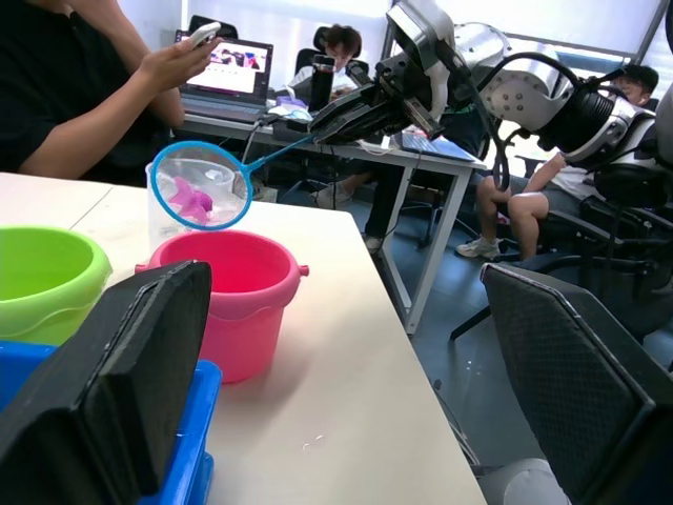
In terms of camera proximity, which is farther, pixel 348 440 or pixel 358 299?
pixel 358 299

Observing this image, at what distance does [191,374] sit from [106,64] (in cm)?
102.0

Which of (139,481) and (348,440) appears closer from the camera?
(139,481)

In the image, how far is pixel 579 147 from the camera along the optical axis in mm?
398

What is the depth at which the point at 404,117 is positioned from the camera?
0.387m

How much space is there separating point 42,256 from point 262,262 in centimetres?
17.8

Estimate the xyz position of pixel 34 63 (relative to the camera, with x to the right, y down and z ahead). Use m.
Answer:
(-0.589, -0.368, 0.809)

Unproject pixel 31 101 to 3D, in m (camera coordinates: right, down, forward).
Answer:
(-0.584, -0.288, 0.793)

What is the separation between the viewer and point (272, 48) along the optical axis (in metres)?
1.309

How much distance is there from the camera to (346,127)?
37.2 cm

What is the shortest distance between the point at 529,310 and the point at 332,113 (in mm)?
323

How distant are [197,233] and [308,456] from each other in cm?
19.8

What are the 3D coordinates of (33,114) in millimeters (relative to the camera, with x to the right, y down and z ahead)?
(-581, -264, 795)

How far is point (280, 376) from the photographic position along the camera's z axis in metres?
0.361

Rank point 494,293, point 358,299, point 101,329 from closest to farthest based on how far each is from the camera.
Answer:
1. point 101,329
2. point 494,293
3. point 358,299

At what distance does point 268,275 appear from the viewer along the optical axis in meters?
0.379

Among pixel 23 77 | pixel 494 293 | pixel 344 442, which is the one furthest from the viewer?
pixel 23 77

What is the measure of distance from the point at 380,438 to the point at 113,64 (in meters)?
0.948

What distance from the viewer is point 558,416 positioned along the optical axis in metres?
0.072

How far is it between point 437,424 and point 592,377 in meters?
0.310

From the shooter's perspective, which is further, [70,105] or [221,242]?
[70,105]

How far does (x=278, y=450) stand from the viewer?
294 millimetres

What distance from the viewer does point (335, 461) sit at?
29.5cm
